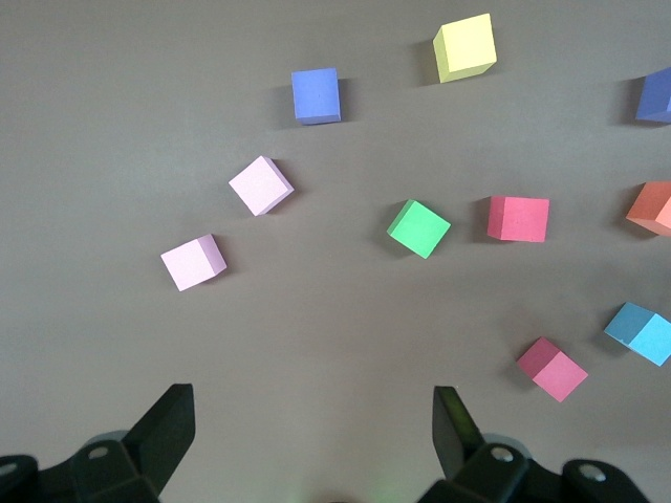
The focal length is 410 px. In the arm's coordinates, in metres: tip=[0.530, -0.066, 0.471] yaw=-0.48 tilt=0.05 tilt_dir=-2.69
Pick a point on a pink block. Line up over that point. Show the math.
Pink block: at (259, 186)
Going straight down, the gripper lands at: (342, 255)
Offset right in the image ≈ -0.111 m
Offset up in the image ≈ 0.108 m
Image right, in the arm's axes = (cos(yaw), sin(yaw)) = (cos(-0.48), sin(-0.48)) = (0.887, -0.462)
Image up, in the arm's axes = (-sin(yaw), cos(yaw)) = (0.462, 0.887)
Move = offset right × image right + offset up × image up = -0.111 × (0.887, -0.462) + 0.108 × (0.462, 0.887) = (-0.049, 0.147) m
Goal = tip + move = (0.530, -0.066) + (-0.049, 0.147) = (0.481, 0.081) m
Length of the move = √((-0.049)² + 0.147²) = 0.155 m
Lined up already (within 0.02 m)? 0.155 ≥ 0.02, so no
